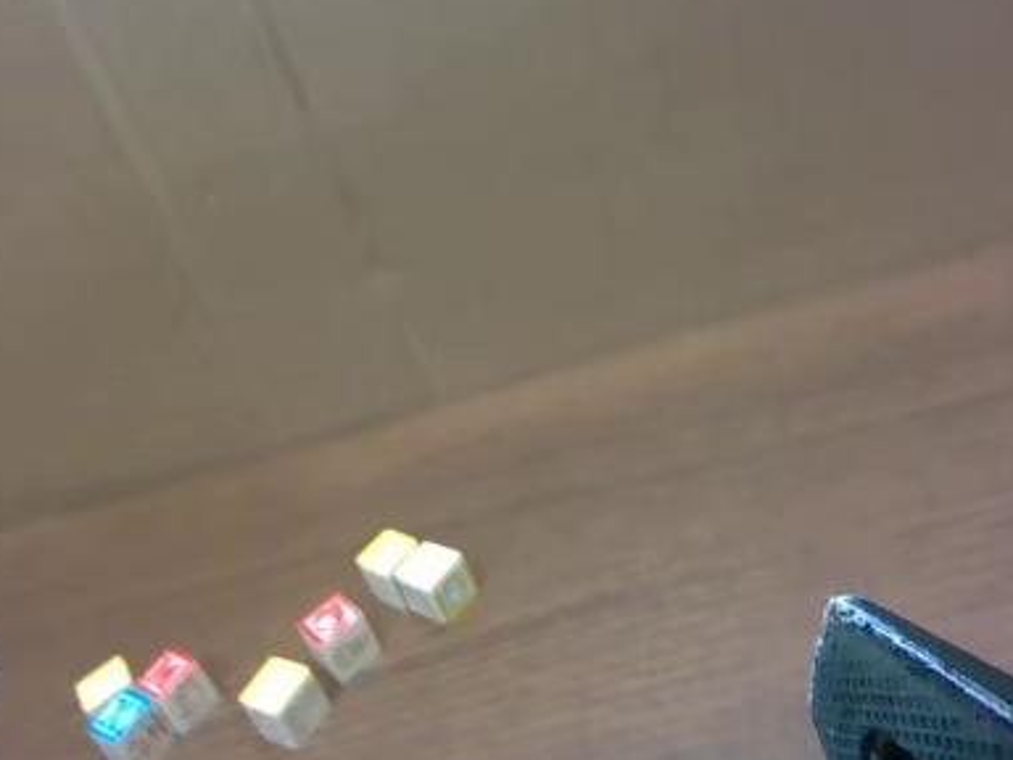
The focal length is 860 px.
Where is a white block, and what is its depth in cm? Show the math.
Position in the image: (336, 632)
Edge pixels: (317, 607), (362, 668)
Span in the image = √((362 - 317)² + (668 - 607)²) = 76 px
Real span ≈ 4.2 cm
Distance from the camera = focal length · real span / span in the image = 860 · 4.2 / 76 = 47.5 cm
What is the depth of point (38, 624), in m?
0.663
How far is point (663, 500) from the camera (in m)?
0.499
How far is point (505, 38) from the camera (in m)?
0.587
